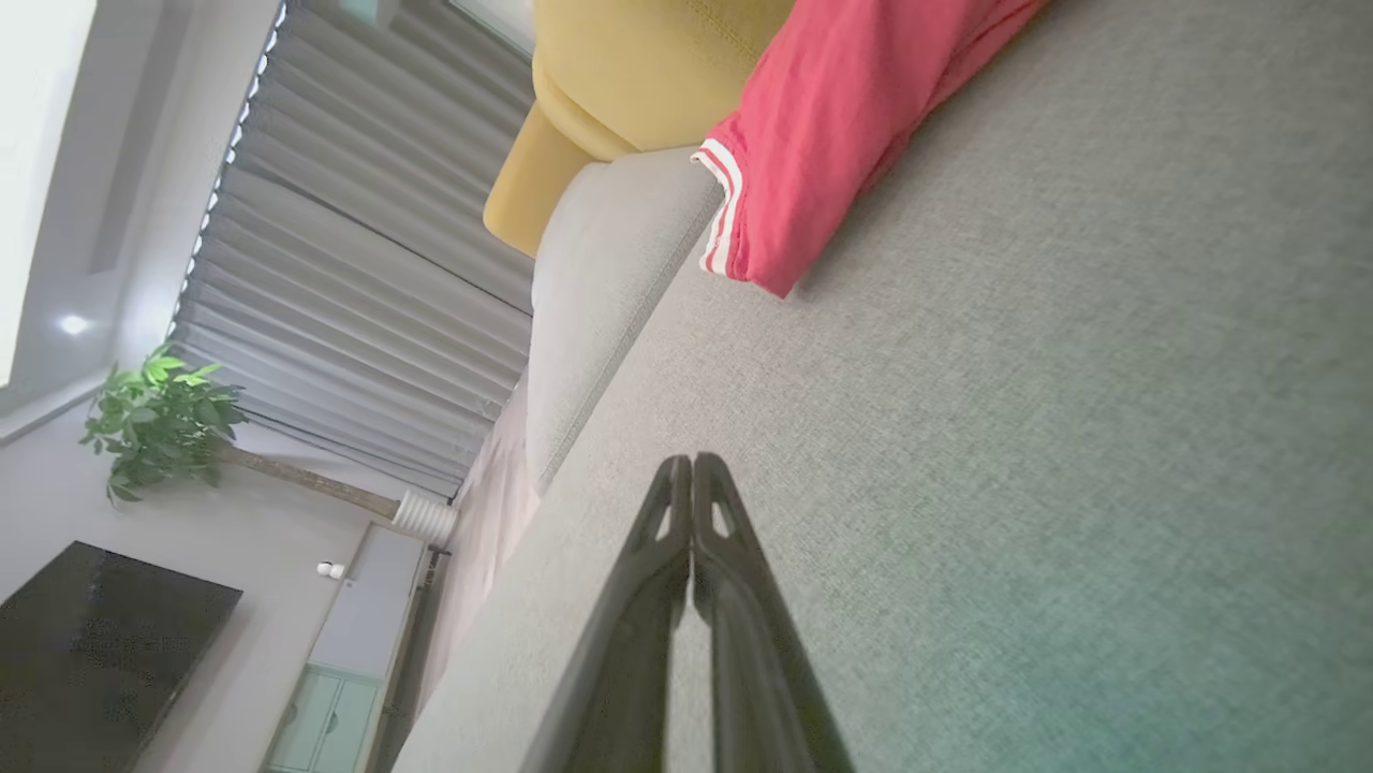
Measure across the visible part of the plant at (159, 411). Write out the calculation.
Real size: about 69.8 cm
Endpoints: (148, 357), (173, 478)
Size in pixels = sqrt((173 - 148)^2 + (478 - 357)^2) = 124 px
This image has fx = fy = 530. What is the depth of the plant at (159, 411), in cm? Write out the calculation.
Distance = focal length * real size / size in pixels = 530 * 69.8 / 124 = 298.3 cm
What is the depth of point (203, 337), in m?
3.31
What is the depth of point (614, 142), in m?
1.59
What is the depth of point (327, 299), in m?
3.41
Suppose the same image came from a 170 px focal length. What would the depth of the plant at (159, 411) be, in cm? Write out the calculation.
Distance = focal length * real size / size in pixels = 170 * 69.8 / 124 = 95.7 cm
